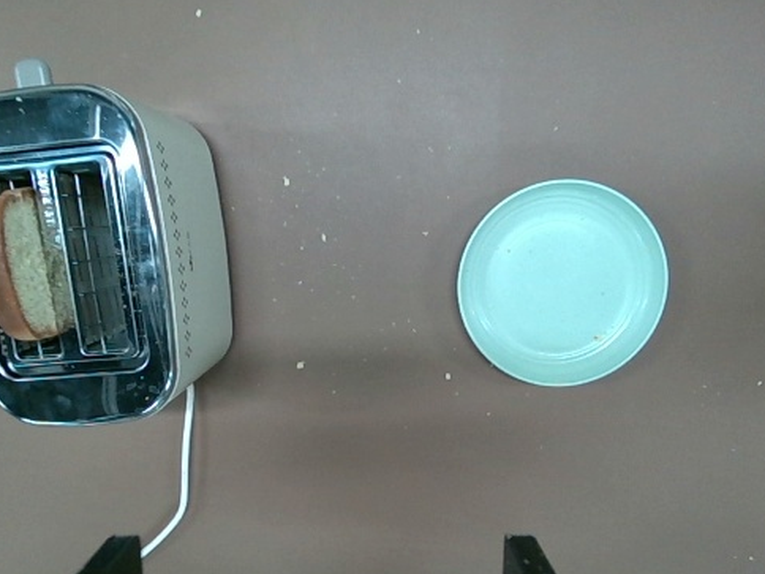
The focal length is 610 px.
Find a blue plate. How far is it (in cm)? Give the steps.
Position in the image: (565, 266)
Opposite edges: (457, 283), (667, 283)
Span in the image = 667 - 457 = 210 px
Real span: about 19.8 cm
Depth = focal length * real span / span in the image = 610 * 19.8 / 210 = 57.5 cm
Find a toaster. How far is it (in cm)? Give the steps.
Position in the image: (117, 171)
Opposite edges: (67, 86), (117, 421)
Span in the image = sqrt((117 - 67)^2 + (421 - 86)^2) = 339 px
Real span: about 24.2 cm
Depth = focal length * real span / span in the image = 610 * 24.2 / 339 = 43.5 cm
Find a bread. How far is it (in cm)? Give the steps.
Position in the image: (22, 269)
Opposite edges: (9, 190), (36, 339)
Span in the image = sqrt((36 - 9)^2 + (339 - 190)^2) = 151 px
Real span: about 10.3 cm
Depth = focal length * real span / span in the image = 610 * 10.3 / 151 = 41.6 cm
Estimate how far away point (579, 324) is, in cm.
60.3
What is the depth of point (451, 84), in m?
0.577
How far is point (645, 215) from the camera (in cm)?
58.7
